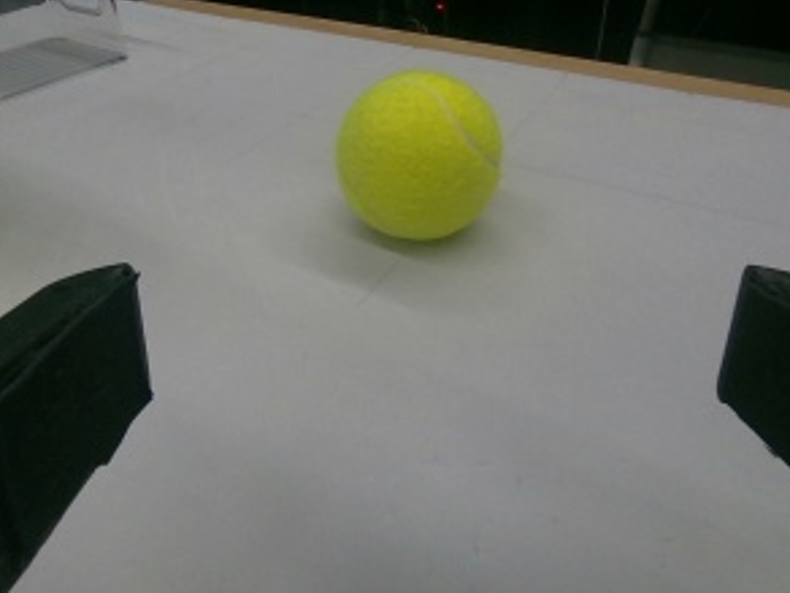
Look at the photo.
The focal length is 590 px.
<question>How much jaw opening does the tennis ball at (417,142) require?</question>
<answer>around 60 millimetres</answer>
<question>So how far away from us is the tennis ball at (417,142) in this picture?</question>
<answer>around 205 millimetres</answer>
